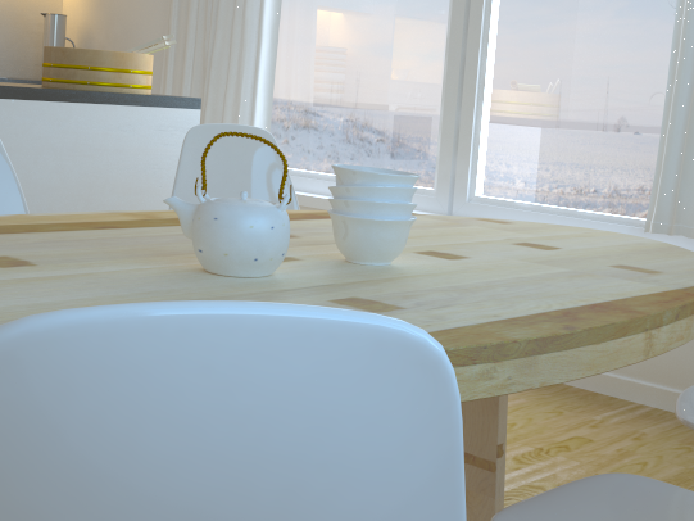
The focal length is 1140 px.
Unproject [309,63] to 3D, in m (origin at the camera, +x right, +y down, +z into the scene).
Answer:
(-0.17, -0.90, 5.13)

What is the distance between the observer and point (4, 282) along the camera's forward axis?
1.49 m

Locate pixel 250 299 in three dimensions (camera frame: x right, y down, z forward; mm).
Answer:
(-128, 51, 1512)

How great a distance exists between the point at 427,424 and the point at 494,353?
75cm

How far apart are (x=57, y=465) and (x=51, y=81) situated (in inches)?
135

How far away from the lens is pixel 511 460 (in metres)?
3.30

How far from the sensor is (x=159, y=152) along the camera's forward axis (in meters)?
3.86

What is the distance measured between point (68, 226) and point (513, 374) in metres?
1.01

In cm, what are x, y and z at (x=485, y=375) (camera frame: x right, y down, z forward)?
(16, 14, 136)

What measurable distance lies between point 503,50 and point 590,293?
9.21 feet

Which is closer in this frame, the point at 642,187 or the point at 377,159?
the point at 642,187

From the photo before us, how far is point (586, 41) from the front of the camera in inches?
165

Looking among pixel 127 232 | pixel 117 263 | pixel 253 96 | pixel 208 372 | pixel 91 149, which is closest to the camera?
pixel 208 372

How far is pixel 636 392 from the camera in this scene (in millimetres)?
4046

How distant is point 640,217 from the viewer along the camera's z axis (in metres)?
4.10

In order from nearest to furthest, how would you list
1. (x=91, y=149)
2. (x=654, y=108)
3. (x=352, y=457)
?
(x=352, y=457)
(x=91, y=149)
(x=654, y=108)

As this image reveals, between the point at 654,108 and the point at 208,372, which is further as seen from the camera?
the point at 654,108

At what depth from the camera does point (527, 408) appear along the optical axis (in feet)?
12.7

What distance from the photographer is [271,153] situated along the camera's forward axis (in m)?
3.11

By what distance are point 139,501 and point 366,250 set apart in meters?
1.30

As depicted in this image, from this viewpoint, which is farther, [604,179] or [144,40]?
[144,40]

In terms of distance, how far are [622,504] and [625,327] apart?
26 cm

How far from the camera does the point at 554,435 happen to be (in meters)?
3.57
